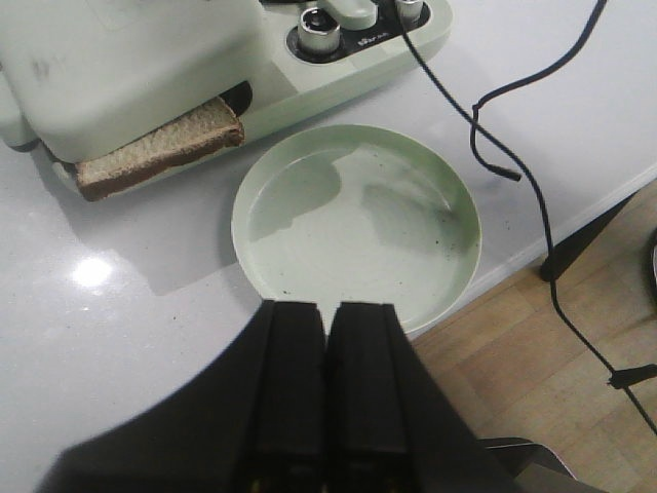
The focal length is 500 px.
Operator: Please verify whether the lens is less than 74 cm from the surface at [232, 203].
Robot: yep
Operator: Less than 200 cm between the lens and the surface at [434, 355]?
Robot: yep
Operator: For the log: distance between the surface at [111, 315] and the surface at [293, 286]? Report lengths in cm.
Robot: About 12.5 cm, straight-line.
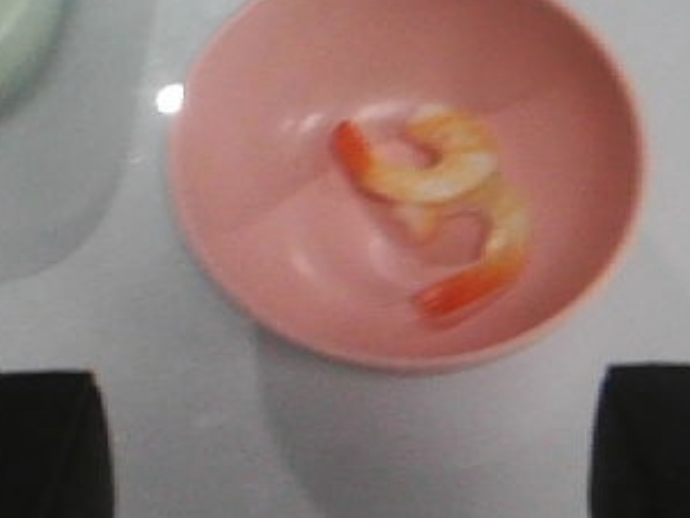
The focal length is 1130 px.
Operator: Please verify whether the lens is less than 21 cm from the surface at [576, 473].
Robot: nope
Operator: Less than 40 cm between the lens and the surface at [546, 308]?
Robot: yep
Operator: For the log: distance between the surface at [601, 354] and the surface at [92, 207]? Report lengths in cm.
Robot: About 17.2 cm, straight-line.
